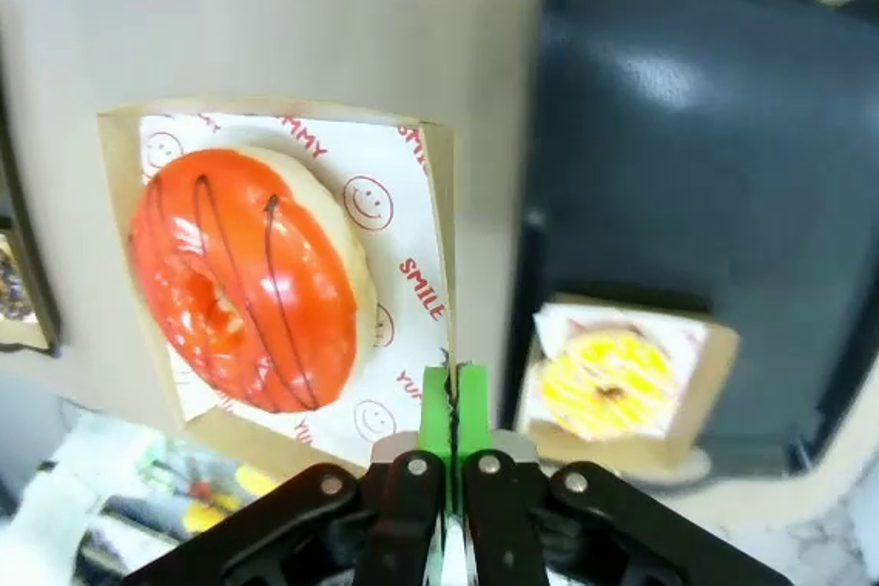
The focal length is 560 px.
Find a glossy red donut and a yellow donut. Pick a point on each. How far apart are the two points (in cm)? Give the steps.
Glossy red donut: pixel (245, 252), depth ≈ 13.2 cm
Yellow donut: pixel (608, 386), depth ≈ 35.8 cm
Difference in the image plane ≈ 18.1 cm
Depth difference = 35.8 − 13.2 = 22.6 cm
Distance = √(difference in the image plane² + depth difference²) = √(18.1² + 22.6²) = 29.0 cm
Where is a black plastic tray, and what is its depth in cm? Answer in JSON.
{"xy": [731, 144], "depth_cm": 30.7}
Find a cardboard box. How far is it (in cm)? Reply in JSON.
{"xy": [279, 455], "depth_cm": 18.9}
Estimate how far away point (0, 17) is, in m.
0.358
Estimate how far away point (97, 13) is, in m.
0.341
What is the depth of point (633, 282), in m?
0.362
